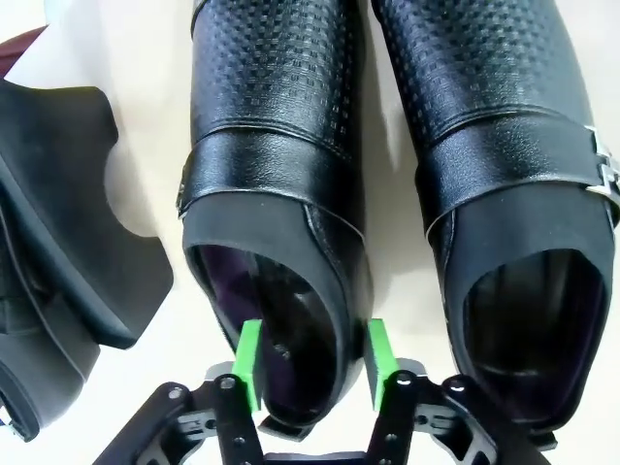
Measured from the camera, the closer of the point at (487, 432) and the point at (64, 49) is the point at (487, 432).
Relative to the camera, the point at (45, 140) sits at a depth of 6 inches.
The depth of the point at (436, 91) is 4 inches.
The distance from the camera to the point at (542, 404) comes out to 5 inches.
